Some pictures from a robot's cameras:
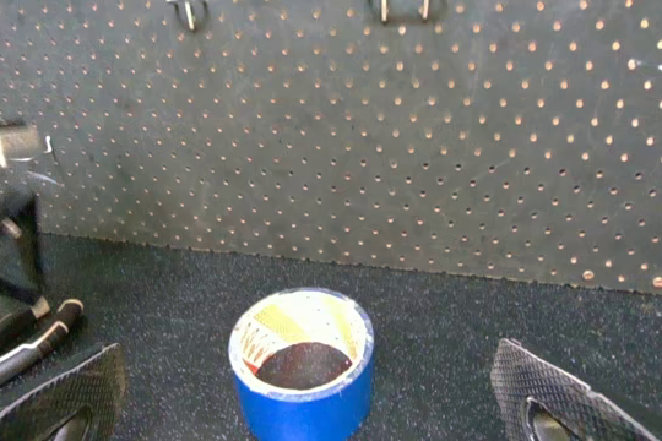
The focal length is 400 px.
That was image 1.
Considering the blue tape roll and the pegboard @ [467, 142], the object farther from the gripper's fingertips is the pegboard.
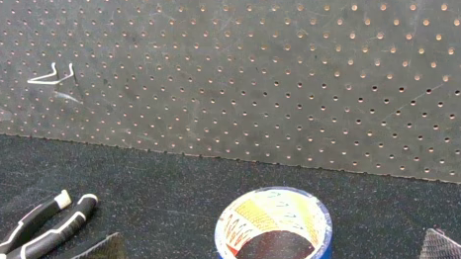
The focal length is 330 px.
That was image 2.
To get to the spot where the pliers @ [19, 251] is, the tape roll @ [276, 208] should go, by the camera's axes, 8.9 in left, 1.5 in down and 0.2 in back.
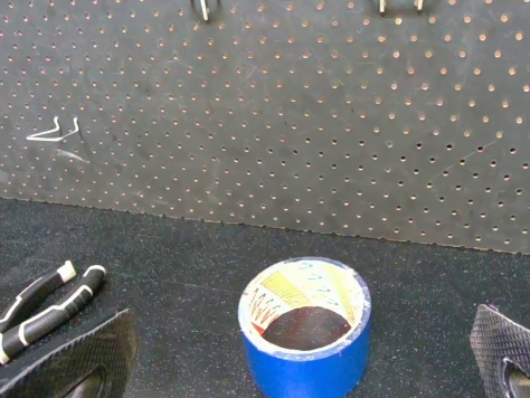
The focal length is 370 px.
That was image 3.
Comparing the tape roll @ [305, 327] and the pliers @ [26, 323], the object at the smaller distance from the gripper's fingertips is the tape roll.
